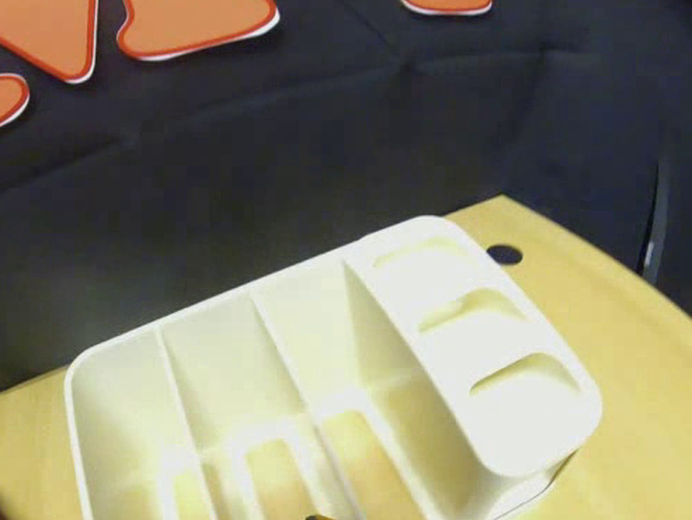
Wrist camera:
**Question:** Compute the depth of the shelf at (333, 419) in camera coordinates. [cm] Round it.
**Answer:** About 42 centimetres.

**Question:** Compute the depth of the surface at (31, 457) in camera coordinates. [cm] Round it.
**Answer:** About 40 centimetres.

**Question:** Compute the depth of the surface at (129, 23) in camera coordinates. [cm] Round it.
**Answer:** About 32 centimetres.

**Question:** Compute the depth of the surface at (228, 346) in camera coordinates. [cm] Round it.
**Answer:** About 36 centimetres.

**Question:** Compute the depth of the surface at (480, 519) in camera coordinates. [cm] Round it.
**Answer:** About 27 centimetres.

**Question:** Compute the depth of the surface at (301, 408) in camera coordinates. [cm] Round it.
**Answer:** About 43 centimetres.

